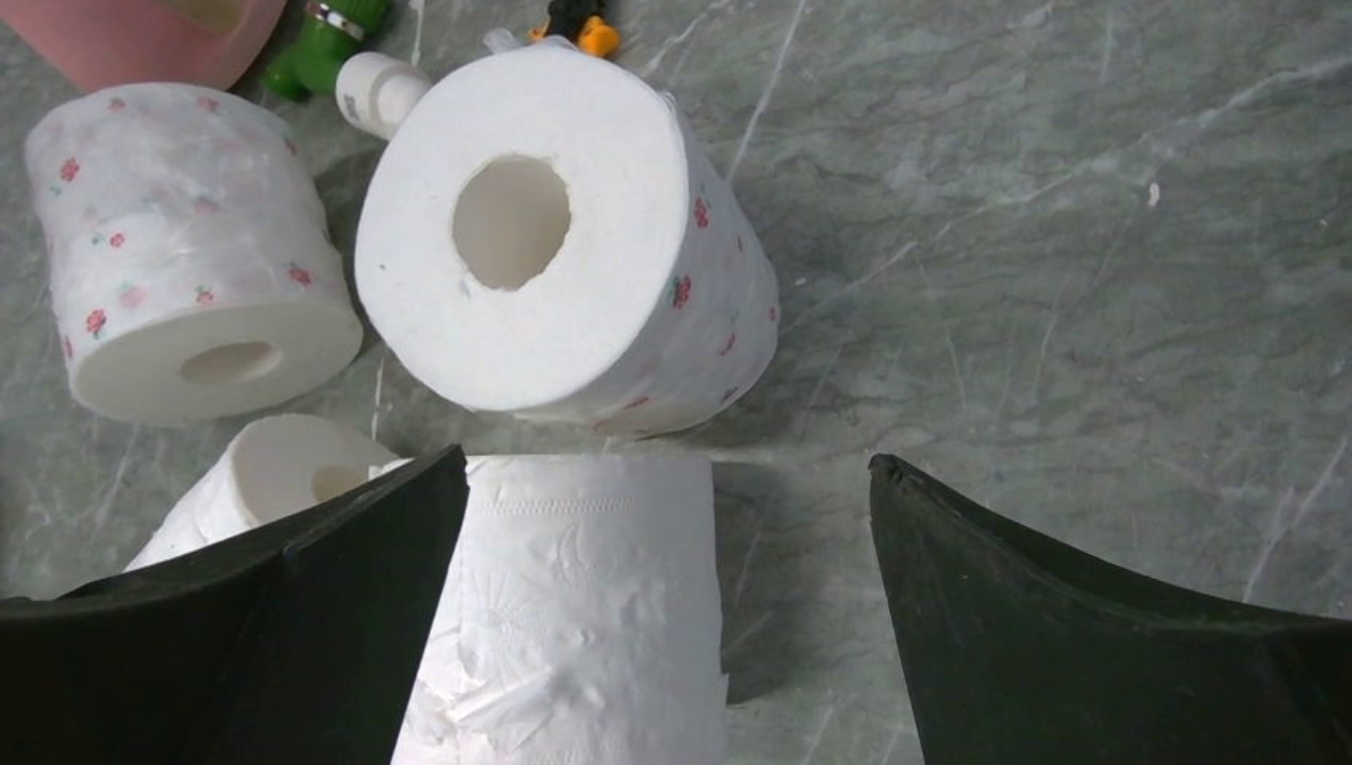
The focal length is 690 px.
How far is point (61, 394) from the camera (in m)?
0.429
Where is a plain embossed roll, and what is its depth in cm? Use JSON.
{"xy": [569, 676], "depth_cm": 18.7}
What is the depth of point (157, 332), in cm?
26.5
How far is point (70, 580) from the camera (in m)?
0.404
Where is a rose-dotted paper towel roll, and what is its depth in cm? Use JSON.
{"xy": [209, 325], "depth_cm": 27.6}
